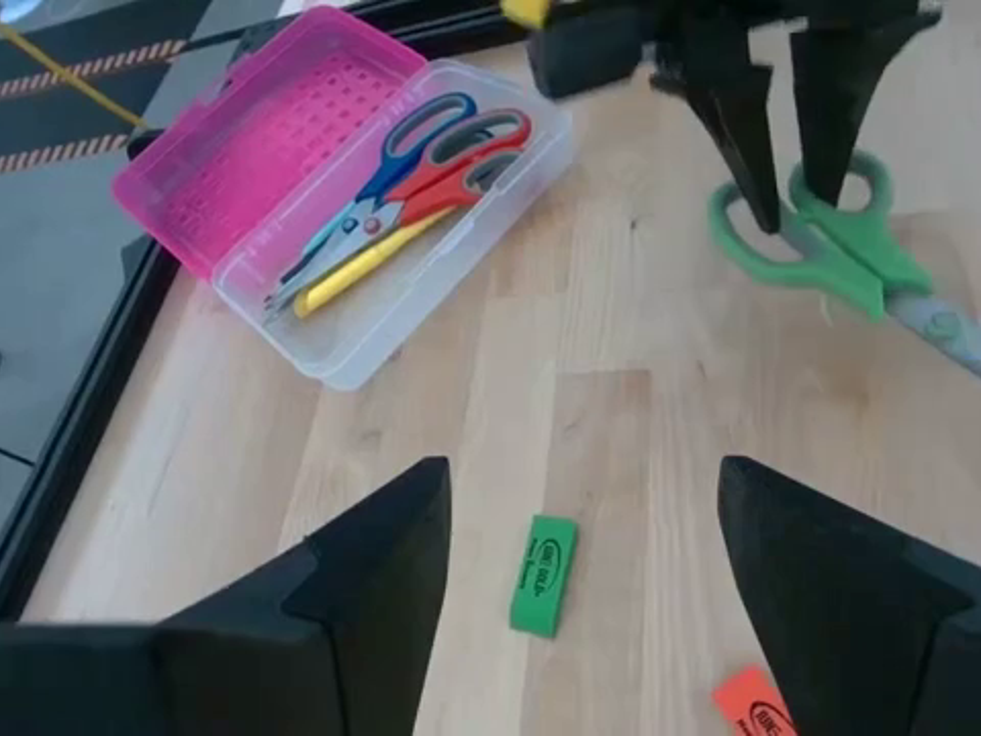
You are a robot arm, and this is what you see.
How do I reposition the tool tip sideways and up or down so it's aimed at the green eraser, in inches? -> 0 inches to the left and 5 inches down.
how far forward along the gripper's axis is the green eraser relative to the finger tips
Measure in inches. -> Roughly 5 inches.
